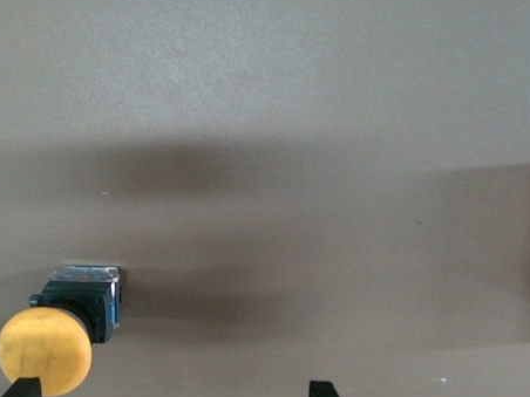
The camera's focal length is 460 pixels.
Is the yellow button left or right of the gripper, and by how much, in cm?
left: 5.6 cm
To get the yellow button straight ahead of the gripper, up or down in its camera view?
up
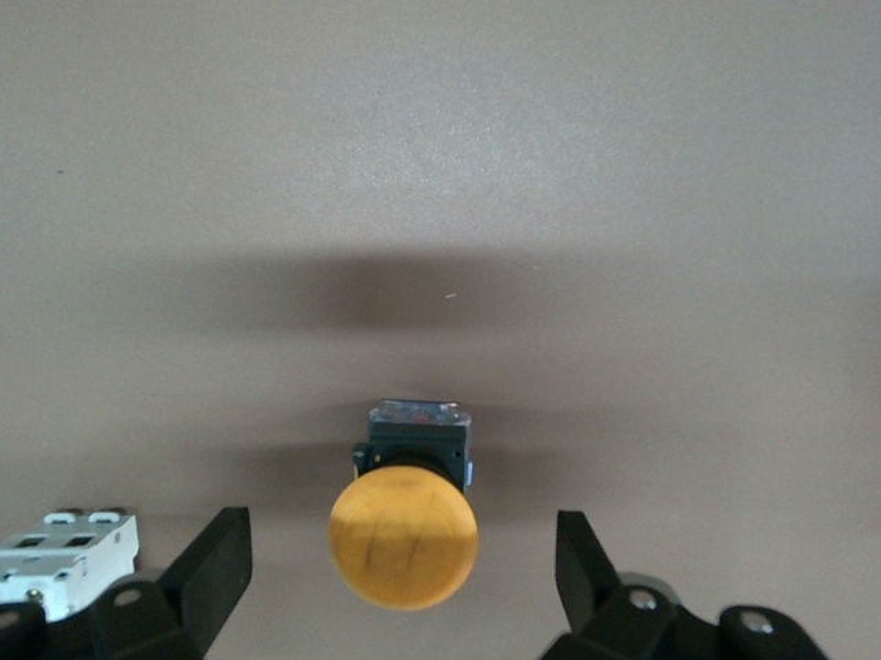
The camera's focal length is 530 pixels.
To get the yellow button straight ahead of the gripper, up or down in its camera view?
up
